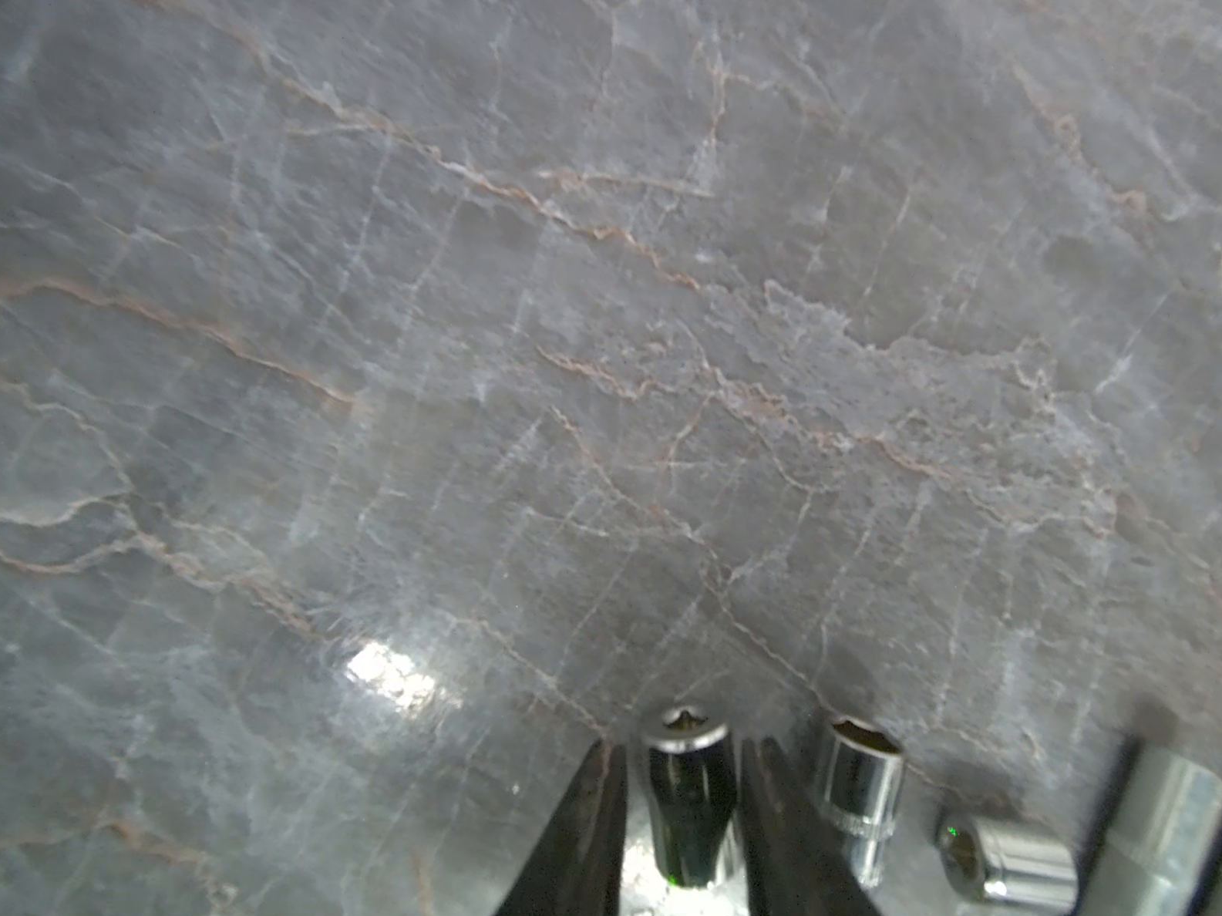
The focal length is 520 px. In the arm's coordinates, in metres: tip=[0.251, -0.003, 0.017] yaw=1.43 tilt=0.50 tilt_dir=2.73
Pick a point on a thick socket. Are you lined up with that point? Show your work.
Thick socket: pixel (698, 743)
Spot straight below the gripper: (681, 760)
Gap right in the picture ≈ 0.001 m
Gap up in the picture ≈ 0.005 m
Picture right, in the arm's axes = (cos(yaw), sin(yaw)) = (cos(1.43), sin(1.43)) = (0.140, 0.990)
Picture up, in the arm's axes = (-sin(yaw), cos(yaw)) = (-0.990, 0.140)
Move = gap right * picture right + gap up * picture up = 0.001 * (0.140, 0.990) + 0.005 * (-0.990, 0.140) = (-0.005, 0.002) m
Goal = tip + move = (0.251, -0.003) + (-0.005, 0.002) = (0.246, -0.001) m
Distance to move = sqrt((-0.005)^2 + 0.002^2) = 0.005 m
Lined up (within 0.02 m)? 0.005 < 0.02, so yes
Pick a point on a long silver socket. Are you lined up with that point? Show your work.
Long silver socket: pixel (1166, 820)
Spot straight below the gripper: (681, 760)
Gap right in the picture ≈ 0.105 m
Gap up in the picture ≈ -0.020 m
Picture right, in the arm's axes = (cos(yaw), sin(yaw)) = (cos(1.43), sin(1.43)) = (0.140, 0.990)
Picture up, in the arm's axes = (-sin(yaw), cos(yaw)) = (-0.990, 0.140)
Move = gap right * picture right + gap up * picture up = 0.105 * (0.140, 0.990) + (-0.020) * (-0.990, 0.140) = (0.035, 0.101) m
Goal = tip + move = (0.251, -0.003) + (0.035, 0.101) = (0.286, 0.098) m
Distance to move = sqrt(0.035^2 + 0.101^2) = 0.107 m
Lined up (within 0.02 m)? 0.107 >= 0.02, so no
